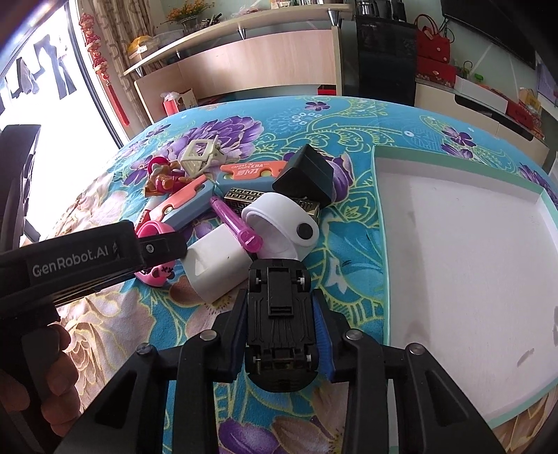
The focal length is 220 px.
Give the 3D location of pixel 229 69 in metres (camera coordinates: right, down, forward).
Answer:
(-0.341, -1.203, 1.127)

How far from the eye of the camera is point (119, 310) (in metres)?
0.143

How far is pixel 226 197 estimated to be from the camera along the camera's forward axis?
0.586 feet

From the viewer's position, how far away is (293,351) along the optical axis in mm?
86

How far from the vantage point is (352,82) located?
1.061 metres

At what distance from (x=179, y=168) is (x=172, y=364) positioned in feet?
0.748

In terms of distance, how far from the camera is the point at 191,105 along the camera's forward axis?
1.152m

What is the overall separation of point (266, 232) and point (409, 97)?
128.5 cm

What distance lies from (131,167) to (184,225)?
22.7cm

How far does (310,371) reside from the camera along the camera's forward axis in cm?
8.4

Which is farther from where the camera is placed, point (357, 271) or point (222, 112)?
point (222, 112)

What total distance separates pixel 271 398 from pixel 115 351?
13.2cm

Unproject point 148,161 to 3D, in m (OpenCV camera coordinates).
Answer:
(-0.215, -0.130, 0.291)

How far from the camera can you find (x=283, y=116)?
300 millimetres

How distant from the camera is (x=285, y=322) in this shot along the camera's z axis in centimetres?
9.8

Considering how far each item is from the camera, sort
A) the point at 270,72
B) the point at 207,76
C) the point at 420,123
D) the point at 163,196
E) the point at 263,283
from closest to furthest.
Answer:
the point at 263,283
the point at 163,196
the point at 420,123
the point at 270,72
the point at 207,76

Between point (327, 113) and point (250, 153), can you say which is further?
point (327, 113)
